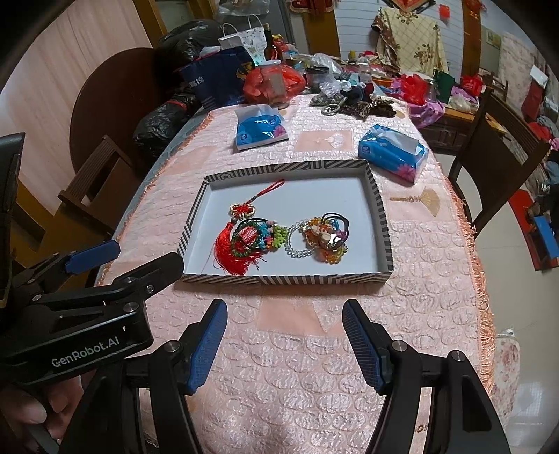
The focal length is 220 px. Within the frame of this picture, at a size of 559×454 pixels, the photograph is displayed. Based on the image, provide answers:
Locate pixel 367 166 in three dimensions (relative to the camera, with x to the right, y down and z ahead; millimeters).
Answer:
(158, -151, 354)

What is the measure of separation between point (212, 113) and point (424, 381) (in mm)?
932

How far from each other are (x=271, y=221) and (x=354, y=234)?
0.439 feet

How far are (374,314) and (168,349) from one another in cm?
25.4

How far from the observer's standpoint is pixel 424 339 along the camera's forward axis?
0.221 m

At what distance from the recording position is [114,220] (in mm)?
719

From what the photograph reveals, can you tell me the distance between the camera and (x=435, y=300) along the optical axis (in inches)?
9.55

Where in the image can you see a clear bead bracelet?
(297, 244)

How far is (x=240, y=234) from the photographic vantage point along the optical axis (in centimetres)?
36.3

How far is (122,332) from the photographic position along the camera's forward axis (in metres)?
0.065

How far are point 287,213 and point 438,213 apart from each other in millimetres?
279

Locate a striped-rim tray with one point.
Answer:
(383, 224)

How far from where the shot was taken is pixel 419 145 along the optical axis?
33.2cm

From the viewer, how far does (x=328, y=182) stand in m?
0.387

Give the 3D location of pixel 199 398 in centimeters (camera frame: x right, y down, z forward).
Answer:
(-11.6, 21.5, 23.7)

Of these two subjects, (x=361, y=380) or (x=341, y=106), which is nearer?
(x=361, y=380)

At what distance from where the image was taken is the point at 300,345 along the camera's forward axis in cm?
25.8

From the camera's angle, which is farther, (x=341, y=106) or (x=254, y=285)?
(x=341, y=106)

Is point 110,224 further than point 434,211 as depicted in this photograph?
Yes

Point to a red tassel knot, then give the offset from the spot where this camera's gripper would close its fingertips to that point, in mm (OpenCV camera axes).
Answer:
(229, 244), offset (-88, -42, 225)
